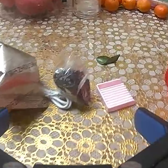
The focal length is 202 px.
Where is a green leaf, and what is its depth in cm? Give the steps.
Pixel: (107, 59)
Opposite edges: (96, 61), (117, 59)
Apparent size = sqrt((117 - 96)**2 + (61 - 59)**2) = 21 px
Real size ~ 3.5 cm
Depth = focal length * real size / apparent size = 202 * 3.5 / 21 = 33.7 cm
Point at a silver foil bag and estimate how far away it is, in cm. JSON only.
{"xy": [9, 77], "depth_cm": 20.2}
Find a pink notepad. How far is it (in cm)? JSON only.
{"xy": [115, 93], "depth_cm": 26.2}
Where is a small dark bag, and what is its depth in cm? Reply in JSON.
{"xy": [73, 78], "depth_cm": 22.9}
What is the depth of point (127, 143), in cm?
21.1
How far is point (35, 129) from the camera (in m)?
0.228
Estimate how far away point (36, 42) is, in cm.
36.3
